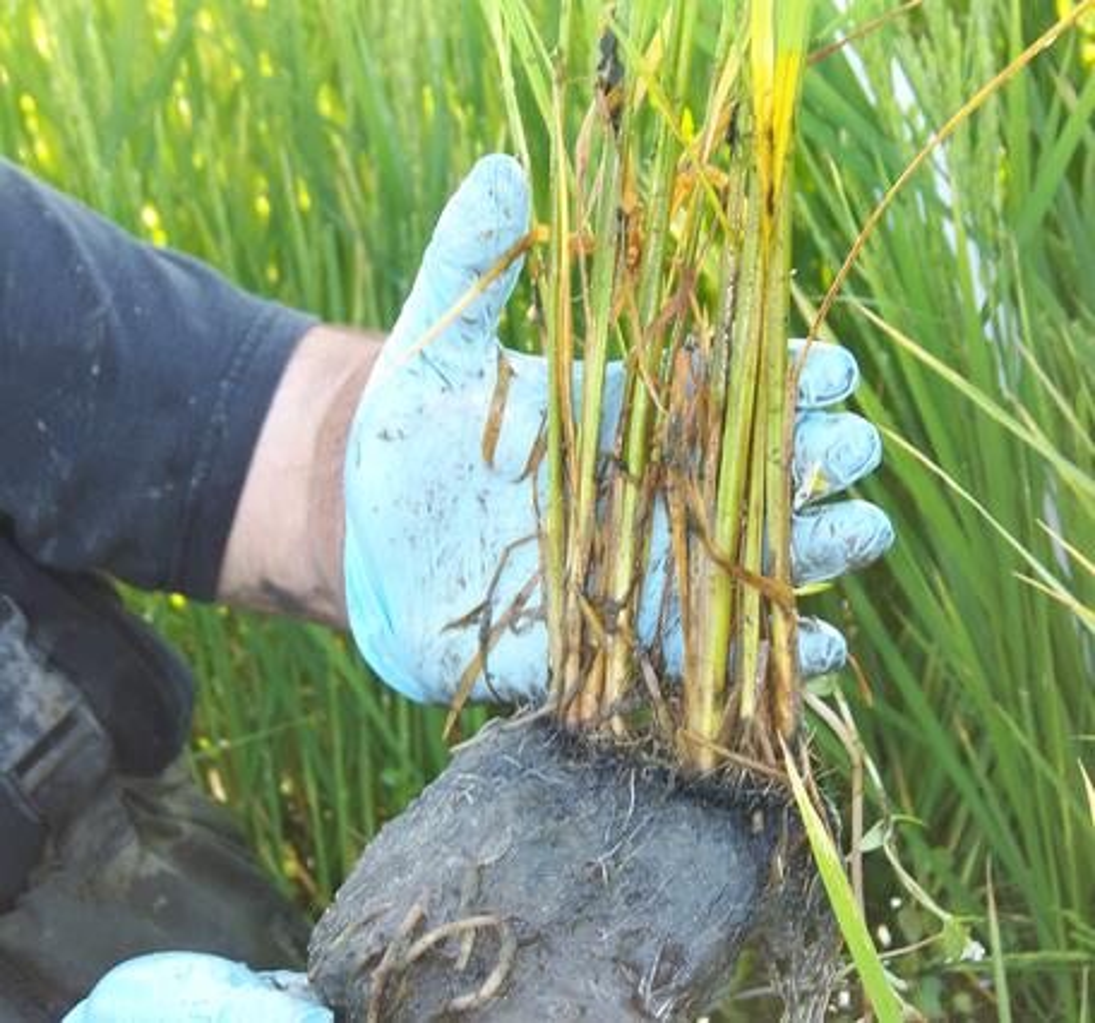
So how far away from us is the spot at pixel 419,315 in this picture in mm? approx. 798 millimetres
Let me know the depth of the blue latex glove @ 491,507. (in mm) approx. 811 millimetres
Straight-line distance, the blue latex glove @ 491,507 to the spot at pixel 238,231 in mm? approx. 198 millimetres
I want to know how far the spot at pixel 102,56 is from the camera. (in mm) approx. 931 millimetres
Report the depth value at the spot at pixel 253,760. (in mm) approx. 960 millimetres
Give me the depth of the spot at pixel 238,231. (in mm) approx. 959 millimetres
